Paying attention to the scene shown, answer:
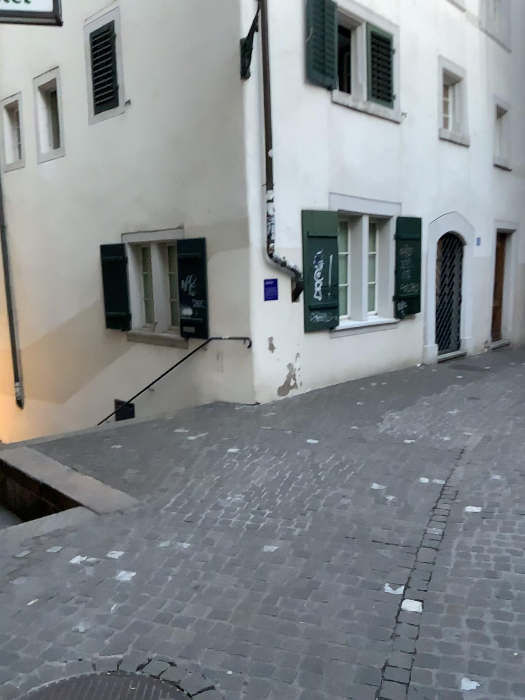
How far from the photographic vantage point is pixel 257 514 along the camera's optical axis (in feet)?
12.9

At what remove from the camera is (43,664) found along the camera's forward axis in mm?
2262

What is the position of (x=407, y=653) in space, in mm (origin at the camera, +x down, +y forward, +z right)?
(1281, 2400, 601)

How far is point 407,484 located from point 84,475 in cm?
262

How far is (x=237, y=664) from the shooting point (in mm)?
2305

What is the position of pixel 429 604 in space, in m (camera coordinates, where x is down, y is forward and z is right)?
(1.26, 2.80, 0.81)

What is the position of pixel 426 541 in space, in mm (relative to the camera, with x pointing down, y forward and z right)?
(1203, 3523, 998)

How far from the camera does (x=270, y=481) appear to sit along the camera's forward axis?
459 cm

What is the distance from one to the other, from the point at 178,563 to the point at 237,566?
0.34 m

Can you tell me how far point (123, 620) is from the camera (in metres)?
2.61

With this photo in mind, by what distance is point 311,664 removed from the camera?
2.32 meters

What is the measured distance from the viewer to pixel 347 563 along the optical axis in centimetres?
323

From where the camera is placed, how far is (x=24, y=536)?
3.73 m

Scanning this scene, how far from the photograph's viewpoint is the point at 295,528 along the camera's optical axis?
12.2 ft
